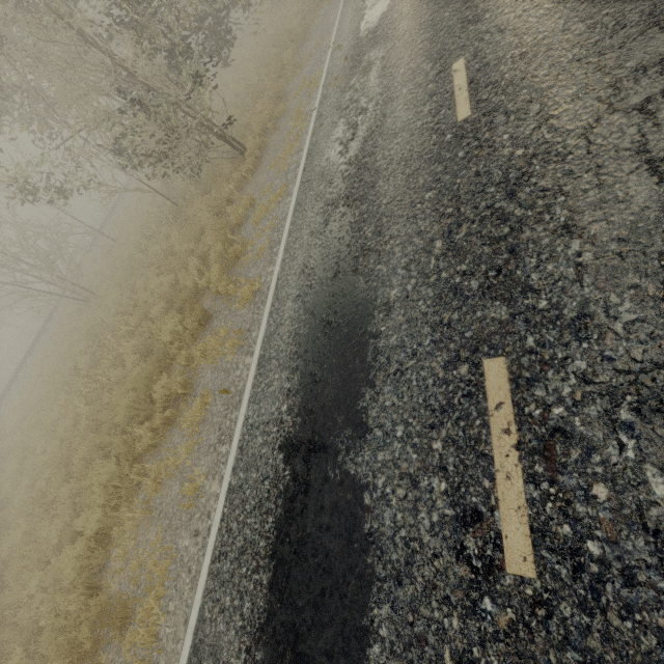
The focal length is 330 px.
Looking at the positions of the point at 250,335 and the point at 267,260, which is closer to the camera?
the point at 250,335

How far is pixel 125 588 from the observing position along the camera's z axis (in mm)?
5270

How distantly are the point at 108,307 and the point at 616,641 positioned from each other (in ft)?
61.1

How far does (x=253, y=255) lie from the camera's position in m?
7.61

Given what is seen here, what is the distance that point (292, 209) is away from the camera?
22.9 feet

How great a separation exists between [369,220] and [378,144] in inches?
68.5

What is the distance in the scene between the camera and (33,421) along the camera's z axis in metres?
12.6

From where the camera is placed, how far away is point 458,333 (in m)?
3.12

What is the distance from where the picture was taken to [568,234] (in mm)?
2854

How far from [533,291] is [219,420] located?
491 cm

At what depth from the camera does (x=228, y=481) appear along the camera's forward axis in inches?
177

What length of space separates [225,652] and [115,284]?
16.6 meters

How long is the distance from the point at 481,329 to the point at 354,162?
14.1 ft

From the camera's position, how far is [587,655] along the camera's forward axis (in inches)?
70.6

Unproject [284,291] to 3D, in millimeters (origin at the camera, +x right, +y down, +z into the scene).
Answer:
(-807, -701, 5676)

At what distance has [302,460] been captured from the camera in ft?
12.3

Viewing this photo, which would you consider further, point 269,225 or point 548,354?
point 269,225

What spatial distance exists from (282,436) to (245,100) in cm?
1661

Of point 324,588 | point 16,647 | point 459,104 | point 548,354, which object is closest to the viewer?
point 548,354

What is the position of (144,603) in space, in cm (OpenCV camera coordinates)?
(-257, 373, 456)

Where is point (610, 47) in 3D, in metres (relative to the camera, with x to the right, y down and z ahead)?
(2.87, -2.94, 3.42)

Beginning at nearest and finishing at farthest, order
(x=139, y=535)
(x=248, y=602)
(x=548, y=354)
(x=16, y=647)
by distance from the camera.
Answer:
1. (x=548, y=354)
2. (x=248, y=602)
3. (x=139, y=535)
4. (x=16, y=647)
